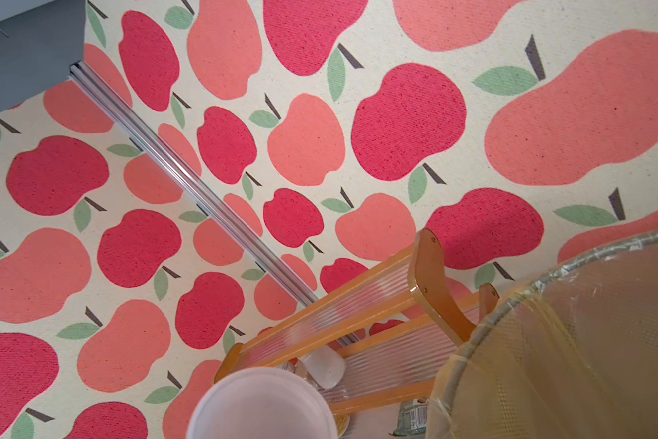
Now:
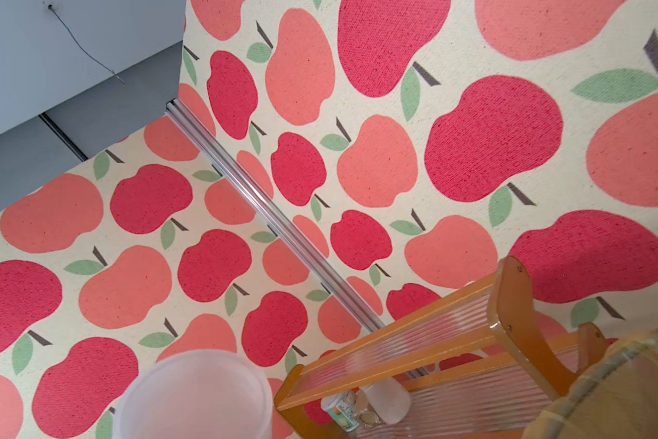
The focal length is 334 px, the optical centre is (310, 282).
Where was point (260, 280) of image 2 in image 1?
[191, 261]
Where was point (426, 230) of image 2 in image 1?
[354, 207]
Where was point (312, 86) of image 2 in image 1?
[238, 59]
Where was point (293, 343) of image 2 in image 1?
[230, 323]
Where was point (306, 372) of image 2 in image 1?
[246, 350]
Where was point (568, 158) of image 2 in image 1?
[471, 142]
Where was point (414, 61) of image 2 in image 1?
[339, 43]
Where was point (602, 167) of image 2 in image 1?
[496, 150]
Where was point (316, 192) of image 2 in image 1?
[247, 170]
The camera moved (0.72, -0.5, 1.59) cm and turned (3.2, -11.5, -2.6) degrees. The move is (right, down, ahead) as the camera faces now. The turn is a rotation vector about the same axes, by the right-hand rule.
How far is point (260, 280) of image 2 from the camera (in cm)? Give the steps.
Same point in image 1: (191, 261)
Lens distortion: small
Corrected for the turn = (191, 261) rotated by (-3.2, 11.5, 2.6) degrees = (263, 277)
Disparity in x = 263 - 260 = 3 px, too small to triangulate
Depth by eye ≈ 85.8 cm
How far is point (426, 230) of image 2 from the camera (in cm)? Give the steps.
Same point in image 1: (354, 207)
Lens distortion: small
Corrected for the turn = (354, 207) rotated by (-3.2, 11.5, 2.6) degrees = (427, 227)
Disparity in y = 227 - 230 = -3 px, too small to triangulate
Depth by eye ≈ 61.8 cm
